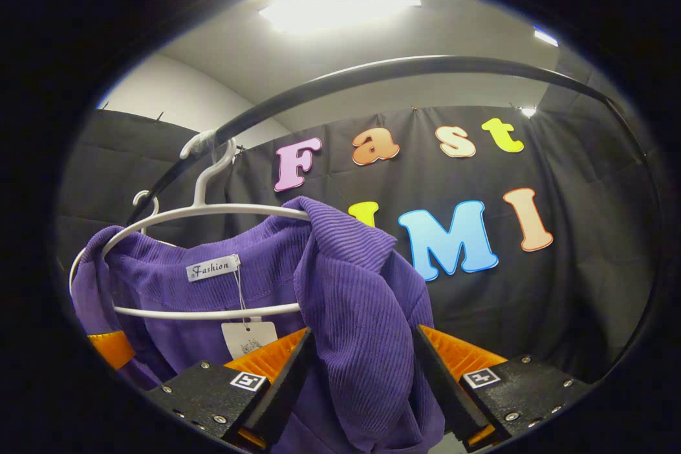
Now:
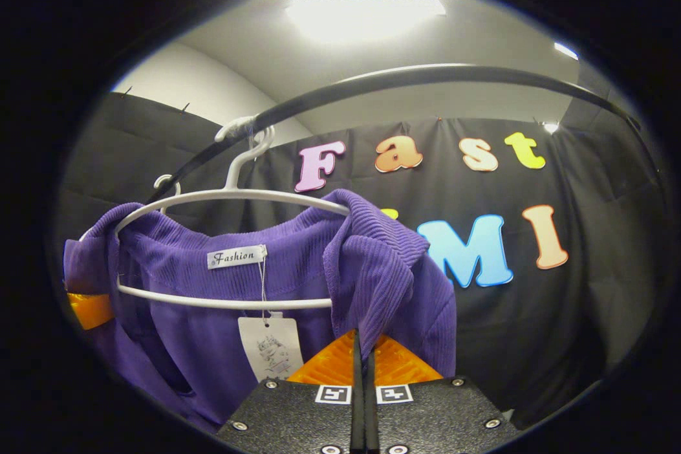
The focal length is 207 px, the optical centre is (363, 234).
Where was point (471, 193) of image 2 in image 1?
[450, 180]
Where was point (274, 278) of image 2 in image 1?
[250, 284]
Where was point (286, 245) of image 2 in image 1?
[257, 252]
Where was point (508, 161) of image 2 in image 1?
[486, 146]
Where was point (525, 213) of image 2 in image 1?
[506, 196]
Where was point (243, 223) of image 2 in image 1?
[226, 227]
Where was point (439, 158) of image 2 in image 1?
[416, 147]
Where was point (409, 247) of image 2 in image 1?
[373, 246]
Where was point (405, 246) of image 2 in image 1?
[368, 245]
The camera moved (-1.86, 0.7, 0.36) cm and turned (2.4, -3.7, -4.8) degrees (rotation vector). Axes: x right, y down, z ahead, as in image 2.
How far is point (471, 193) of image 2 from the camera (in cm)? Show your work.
Match in image 1: (450, 180)
Lens distortion: too large to triangulate
Estimated depth ≈ 77.4 cm
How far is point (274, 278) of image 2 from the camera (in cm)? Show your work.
Match in image 1: (250, 284)
Lens distortion: too large to triangulate
Estimated depth ≈ 15.1 cm
